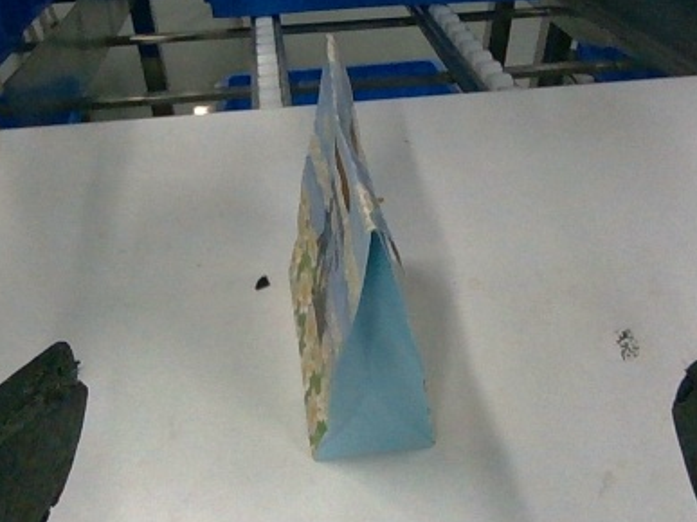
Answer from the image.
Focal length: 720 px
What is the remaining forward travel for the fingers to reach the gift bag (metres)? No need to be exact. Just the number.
0.15
